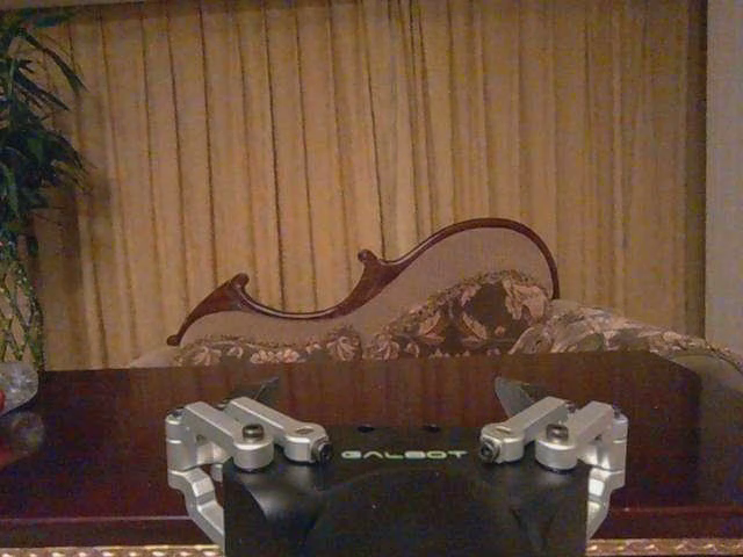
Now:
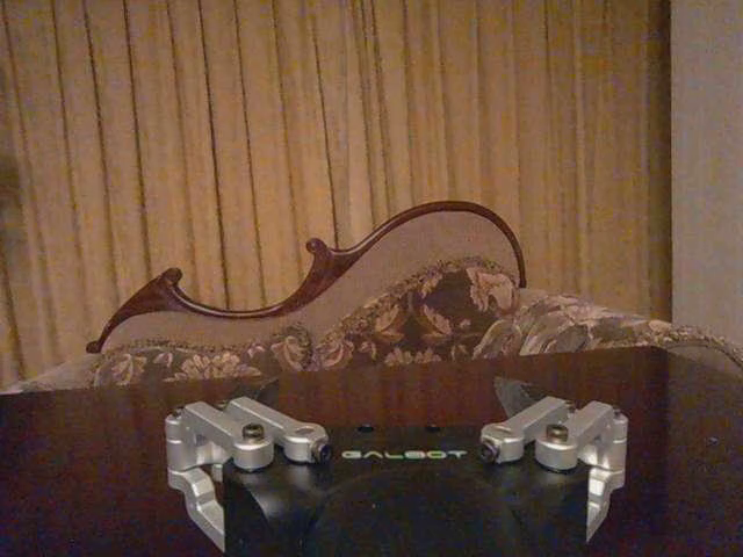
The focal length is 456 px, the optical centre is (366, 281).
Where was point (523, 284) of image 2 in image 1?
[556, 296]
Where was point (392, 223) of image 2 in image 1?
[436, 237]
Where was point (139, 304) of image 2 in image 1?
[212, 304]
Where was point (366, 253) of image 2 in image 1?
[411, 264]
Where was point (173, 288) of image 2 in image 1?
[241, 291]
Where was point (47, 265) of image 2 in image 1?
[130, 268]
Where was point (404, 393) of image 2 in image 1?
[446, 377]
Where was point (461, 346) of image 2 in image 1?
[496, 350]
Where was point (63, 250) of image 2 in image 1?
[143, 255]
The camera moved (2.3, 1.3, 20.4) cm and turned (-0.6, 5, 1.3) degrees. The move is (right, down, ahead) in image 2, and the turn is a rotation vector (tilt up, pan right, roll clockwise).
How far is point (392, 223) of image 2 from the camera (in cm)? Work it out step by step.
In image 1: (436, 237)
Lens distortion: small
Corrected for the turn = (436, 237) rotated by (0.6, -5, -1.3) degrees = (395, 231)
Disparity in y = 231 − 223 = 8 px, too small to triangulate
Depth ≈ 176.8 cm
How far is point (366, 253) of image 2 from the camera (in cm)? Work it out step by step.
In image 1: (411, 264)
Lens distortion: small
Corrected for the turn = (411, 264) rotated by (0.6, -5, -1.3) degrees = (371, 259)
Disparity in y = 259 − 253 = 6 px, too small to triangulate
Depth ≈ 176.6 cm
